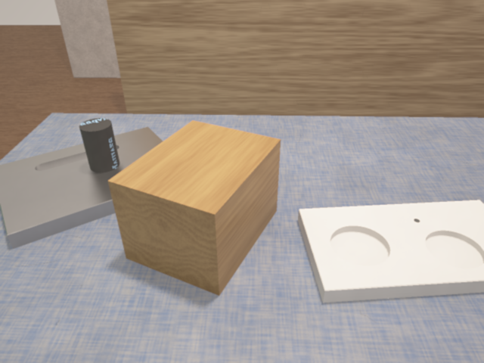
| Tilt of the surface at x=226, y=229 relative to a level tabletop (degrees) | 90 |
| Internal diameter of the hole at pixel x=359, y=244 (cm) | 4.0 |
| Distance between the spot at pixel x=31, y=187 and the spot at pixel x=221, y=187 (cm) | 18.7 |
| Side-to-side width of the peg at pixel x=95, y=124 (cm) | 2.6 |
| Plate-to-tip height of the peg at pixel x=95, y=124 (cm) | 4.0 |
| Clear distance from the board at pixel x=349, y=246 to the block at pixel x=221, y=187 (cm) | 1.9 |
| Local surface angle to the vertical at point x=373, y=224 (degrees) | 89 |
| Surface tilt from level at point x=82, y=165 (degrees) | 0 |
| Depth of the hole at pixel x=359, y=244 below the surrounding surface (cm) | 0.6 |
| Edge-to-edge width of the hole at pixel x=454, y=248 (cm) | 3.7 |
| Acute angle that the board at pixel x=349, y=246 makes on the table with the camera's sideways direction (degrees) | 4 |
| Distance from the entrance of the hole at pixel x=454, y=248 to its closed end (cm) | 0.5 |
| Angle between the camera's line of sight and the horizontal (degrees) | 34 |
